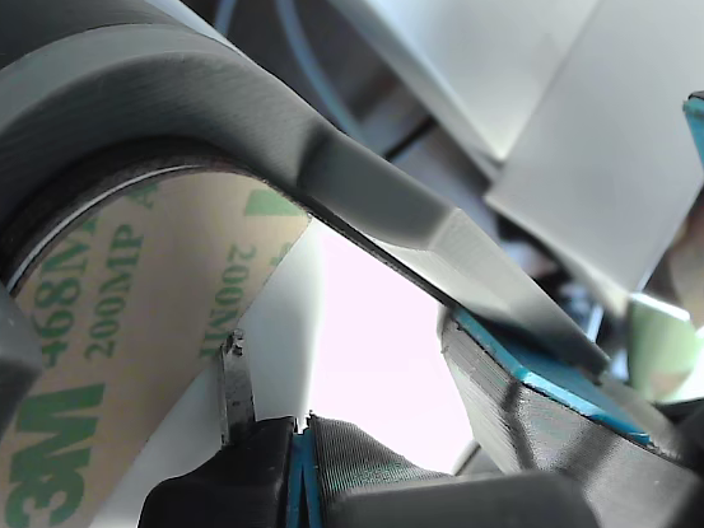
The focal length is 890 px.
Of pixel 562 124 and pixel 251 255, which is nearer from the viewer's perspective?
pixel 251 255

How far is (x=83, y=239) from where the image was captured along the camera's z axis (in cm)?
8.2

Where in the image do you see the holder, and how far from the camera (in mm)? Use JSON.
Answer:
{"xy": [279, 117], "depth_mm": 104}

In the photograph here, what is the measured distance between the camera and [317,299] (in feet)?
0.384

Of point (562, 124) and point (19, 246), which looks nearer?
point (19, 246)

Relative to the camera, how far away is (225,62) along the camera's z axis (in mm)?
94

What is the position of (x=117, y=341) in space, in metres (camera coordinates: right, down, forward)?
(-0.026, 0.008, 0.094)

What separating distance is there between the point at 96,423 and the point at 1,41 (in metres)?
0.046

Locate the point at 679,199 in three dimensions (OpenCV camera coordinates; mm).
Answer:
(114, -23, 289)

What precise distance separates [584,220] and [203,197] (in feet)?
0.785

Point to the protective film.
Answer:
[83, 386]

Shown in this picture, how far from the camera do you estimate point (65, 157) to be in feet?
0.278

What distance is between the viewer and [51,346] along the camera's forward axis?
0.086 meters

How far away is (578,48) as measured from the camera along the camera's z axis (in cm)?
32.2

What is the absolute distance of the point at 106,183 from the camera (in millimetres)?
84

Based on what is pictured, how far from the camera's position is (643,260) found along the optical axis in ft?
0.960

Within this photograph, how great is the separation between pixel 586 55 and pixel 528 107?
1.23 inches
